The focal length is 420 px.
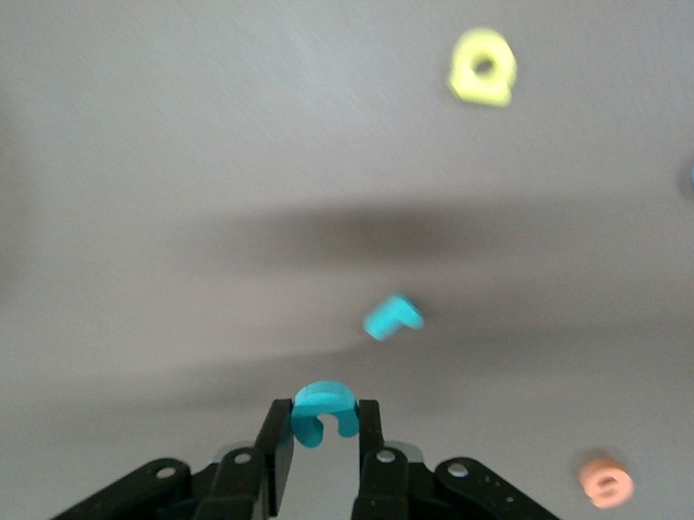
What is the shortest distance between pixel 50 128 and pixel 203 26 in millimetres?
85

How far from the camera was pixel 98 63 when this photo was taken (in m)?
0.184

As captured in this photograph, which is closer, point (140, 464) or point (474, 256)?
point (474, 256)

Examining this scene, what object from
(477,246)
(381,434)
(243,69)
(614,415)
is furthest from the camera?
(614,415)

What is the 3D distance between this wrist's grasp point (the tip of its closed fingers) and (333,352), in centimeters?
5.9

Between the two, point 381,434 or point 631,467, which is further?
point 631,467

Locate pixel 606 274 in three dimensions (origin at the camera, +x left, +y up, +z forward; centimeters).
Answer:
(-12.8, -0.5, 20.9)

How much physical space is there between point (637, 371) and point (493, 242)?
0.360ft

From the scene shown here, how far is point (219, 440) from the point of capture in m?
0.235

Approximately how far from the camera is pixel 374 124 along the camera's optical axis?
0.190 meters

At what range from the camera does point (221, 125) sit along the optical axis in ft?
0.625

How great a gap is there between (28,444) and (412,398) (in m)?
0.218

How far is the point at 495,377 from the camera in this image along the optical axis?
0.224 meters

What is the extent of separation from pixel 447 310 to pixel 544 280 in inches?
2.00

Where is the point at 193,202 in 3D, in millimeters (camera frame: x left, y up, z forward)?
(75, 30, 200)

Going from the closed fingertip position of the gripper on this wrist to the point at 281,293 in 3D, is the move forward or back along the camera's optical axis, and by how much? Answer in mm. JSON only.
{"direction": "forward", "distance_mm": 48}

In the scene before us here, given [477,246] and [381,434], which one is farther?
[477,246]

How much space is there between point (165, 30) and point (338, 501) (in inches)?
10.24

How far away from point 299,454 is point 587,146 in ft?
0.715

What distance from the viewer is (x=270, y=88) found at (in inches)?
7.34

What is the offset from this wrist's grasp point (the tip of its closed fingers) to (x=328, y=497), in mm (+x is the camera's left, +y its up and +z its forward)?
(3, -75, 81)

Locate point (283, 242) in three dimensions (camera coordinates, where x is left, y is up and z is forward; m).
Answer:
(0.032, 0.011, 0.205)

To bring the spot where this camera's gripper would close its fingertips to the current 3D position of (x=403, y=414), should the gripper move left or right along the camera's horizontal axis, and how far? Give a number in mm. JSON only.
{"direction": "right", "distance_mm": 40}

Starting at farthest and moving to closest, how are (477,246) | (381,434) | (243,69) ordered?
(477,246)
(243,69)
(381,434)

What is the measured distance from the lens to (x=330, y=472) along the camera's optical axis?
24.1 cm

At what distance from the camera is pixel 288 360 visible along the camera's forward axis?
8.73 inches

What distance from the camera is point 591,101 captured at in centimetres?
18.7
